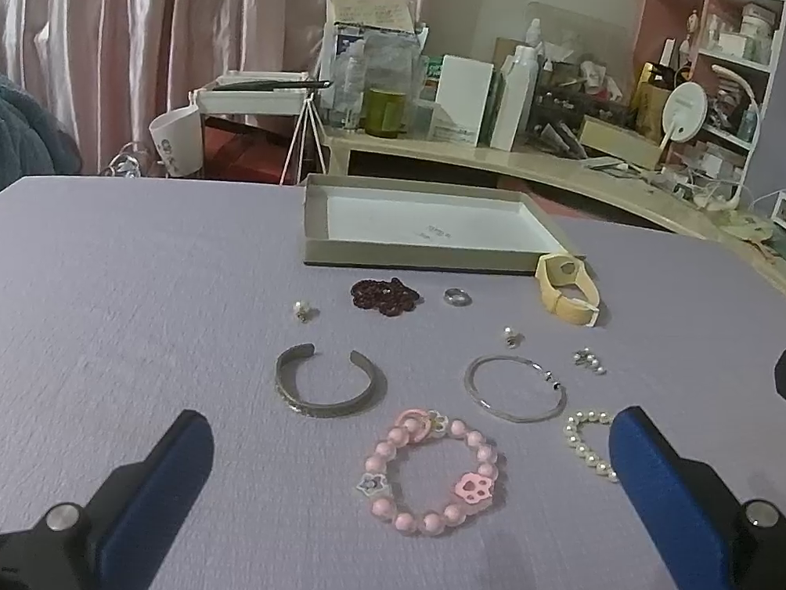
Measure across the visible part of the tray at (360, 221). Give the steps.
Actual size ≈ 30.7 cm
Opposite edges: (304, 219), (561, 231)
Apparent size = √((561 - 304)² + (231 - 219)²) = 257 px
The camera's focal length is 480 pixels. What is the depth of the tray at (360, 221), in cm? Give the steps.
Distance = focal length × actual size / apparent size = 480 × 30.7 / 257 = 57.3 cm
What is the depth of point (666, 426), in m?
0.320
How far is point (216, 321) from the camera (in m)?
0.350
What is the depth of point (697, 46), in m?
1.014
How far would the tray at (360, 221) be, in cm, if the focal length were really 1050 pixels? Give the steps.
Distance = focal length × actual size / apparent size = 1050 × 30.7 / 257 = 125.4 cm
